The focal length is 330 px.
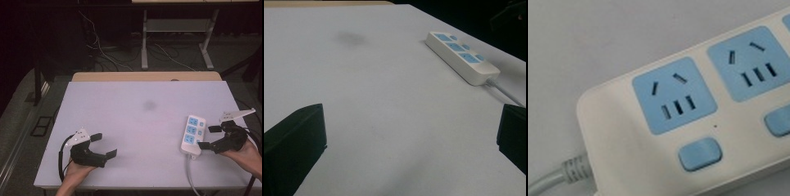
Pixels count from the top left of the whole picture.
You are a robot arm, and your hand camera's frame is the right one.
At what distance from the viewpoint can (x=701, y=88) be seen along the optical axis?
0.17 metres

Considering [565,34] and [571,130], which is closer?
[571,130]

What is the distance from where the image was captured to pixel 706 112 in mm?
164

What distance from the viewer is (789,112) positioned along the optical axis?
0.16 m

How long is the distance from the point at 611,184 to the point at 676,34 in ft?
0.35

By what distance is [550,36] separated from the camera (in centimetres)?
23.3

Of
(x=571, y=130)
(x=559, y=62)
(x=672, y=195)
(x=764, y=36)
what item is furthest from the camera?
(x=559, y=62)

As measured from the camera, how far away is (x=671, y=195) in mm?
152

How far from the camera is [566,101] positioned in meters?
0.21

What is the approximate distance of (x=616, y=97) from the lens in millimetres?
174

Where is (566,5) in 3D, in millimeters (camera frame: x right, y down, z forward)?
(-70, -70, 242)

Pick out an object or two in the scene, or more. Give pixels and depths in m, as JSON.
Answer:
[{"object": "strip", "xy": [752, 98], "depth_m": 0.164}]

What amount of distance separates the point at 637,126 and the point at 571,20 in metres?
0.11

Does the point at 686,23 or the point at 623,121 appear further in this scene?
the point at 686,23

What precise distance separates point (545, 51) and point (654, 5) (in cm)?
8.3

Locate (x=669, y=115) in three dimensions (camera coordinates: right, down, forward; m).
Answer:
(0.004, 0.008, 0.167)

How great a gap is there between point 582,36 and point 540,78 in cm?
4.2

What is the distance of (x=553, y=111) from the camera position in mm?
208
